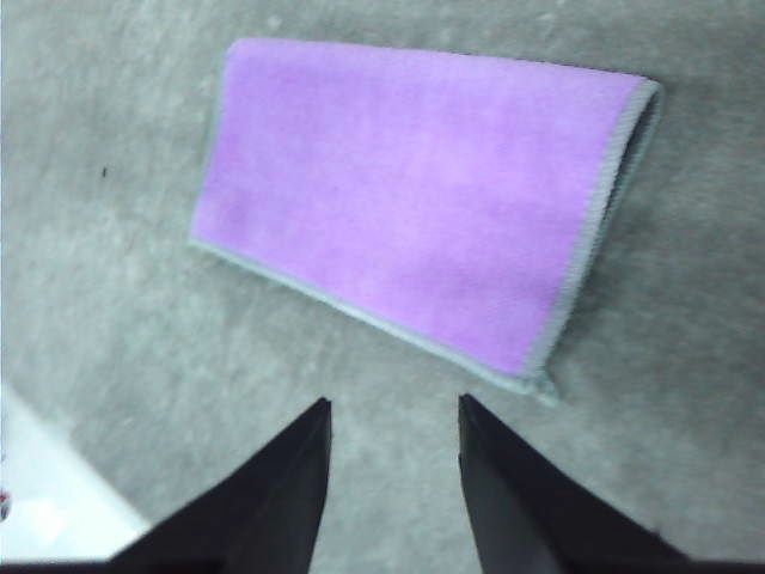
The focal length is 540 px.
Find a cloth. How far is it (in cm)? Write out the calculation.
Pixel: (418, 193)
Edge pixels: (356, 318), (452, 53)
Size in pixels = √((452 − 356)² + (318 − 53)²) = 282 px
True size ≈ 12.5 cm
Depth = focal length × true size ÷ size in pixels = 540 × 12.5 ÷ 282 = 23.9 cm
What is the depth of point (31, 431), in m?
0.408
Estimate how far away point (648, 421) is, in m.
0.185
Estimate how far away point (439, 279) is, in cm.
23.1
